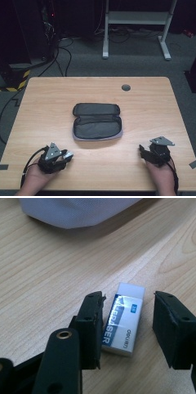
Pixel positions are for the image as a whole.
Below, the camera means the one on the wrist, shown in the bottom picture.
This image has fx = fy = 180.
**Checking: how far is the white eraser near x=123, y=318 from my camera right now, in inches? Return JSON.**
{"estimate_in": 4.1}

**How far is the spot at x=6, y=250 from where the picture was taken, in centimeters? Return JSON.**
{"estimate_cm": 15.2}

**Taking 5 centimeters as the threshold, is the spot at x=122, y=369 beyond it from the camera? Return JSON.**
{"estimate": true}

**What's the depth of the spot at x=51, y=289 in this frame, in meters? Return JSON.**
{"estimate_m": 0.129}

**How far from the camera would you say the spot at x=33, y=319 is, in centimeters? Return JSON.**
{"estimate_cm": 11.7}

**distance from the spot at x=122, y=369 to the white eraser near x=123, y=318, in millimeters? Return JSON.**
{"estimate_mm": 28}

